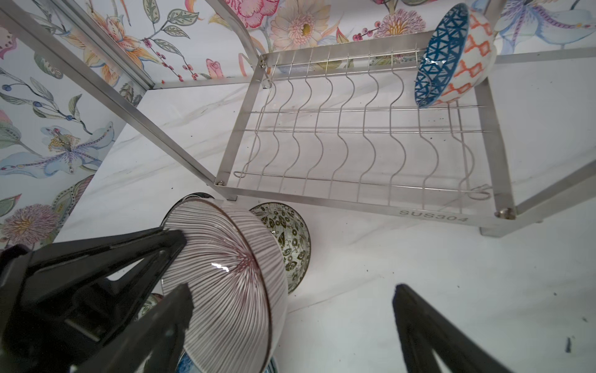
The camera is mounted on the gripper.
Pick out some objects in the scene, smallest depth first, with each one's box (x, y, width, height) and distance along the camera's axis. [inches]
green patterned bowl: [250, 202, 61, 92], 12.2 in
blue bowl: [415, 3, 54, 105], 12.5 in

